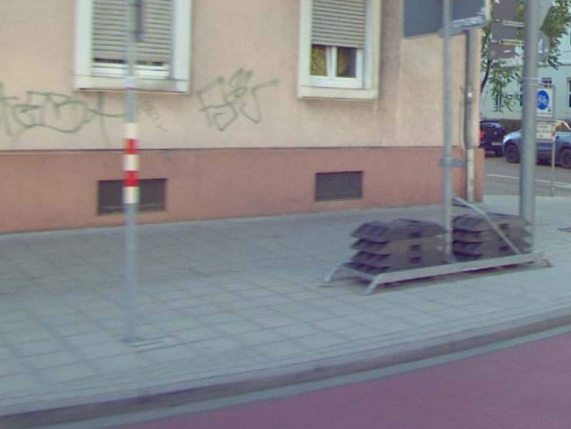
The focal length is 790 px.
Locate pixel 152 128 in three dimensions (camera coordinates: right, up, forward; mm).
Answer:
(-1623, 1053, 10304)

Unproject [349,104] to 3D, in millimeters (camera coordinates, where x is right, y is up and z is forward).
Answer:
(950, 1563, 11780)

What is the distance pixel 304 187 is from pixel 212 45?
7.64ft

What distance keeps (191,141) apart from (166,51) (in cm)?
116

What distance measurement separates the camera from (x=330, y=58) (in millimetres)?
11749

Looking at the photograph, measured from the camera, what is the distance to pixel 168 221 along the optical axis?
1038 centimetres

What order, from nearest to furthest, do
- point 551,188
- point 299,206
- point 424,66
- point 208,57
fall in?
point 208,57
point 299,206
point 424,66
point 551,188

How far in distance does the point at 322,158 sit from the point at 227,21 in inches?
91.9

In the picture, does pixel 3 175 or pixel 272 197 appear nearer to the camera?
pixel 3 175

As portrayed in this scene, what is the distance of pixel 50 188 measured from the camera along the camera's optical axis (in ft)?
32.0

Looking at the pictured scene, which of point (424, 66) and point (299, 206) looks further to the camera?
point (424, 66)

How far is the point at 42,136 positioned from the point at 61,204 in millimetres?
811

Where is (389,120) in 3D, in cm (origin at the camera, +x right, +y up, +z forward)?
(160, 138, 1216)

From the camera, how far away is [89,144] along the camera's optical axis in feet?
32.6

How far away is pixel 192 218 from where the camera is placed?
417 inches

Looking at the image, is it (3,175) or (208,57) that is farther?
(208,57)

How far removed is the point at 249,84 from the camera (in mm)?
10931

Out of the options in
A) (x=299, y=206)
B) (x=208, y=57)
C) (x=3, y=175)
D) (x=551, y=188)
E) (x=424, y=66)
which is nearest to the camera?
(x=3, y=175)

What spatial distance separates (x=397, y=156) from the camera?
12205 mm

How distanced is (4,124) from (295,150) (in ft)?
12.2

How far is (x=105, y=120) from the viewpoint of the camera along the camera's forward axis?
10026mm

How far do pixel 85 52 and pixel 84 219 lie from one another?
191 cm

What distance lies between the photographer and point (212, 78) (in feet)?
34.9
